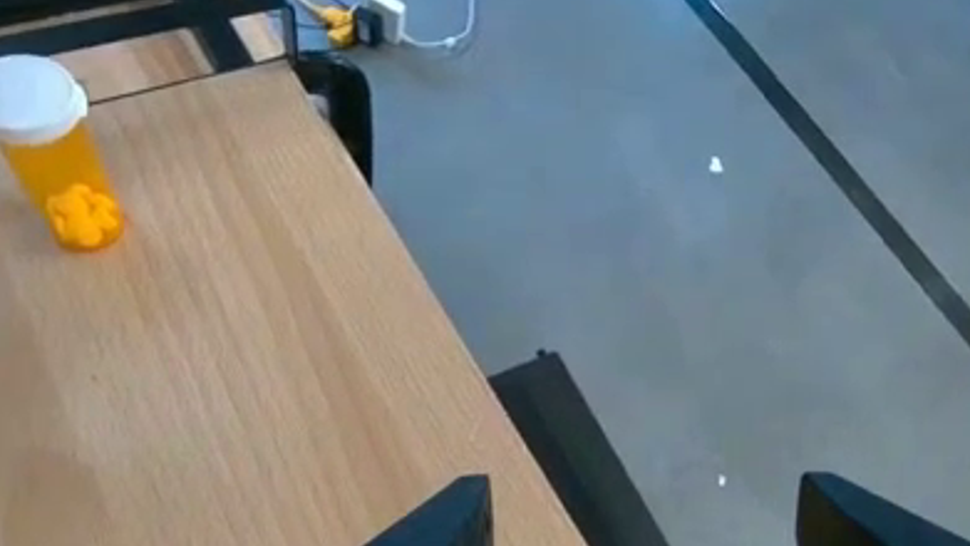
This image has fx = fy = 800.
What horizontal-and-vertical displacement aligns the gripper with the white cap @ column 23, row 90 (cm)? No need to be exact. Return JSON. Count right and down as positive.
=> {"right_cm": -16, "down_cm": -5}
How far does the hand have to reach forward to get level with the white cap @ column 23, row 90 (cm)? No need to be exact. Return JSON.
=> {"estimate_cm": 13}
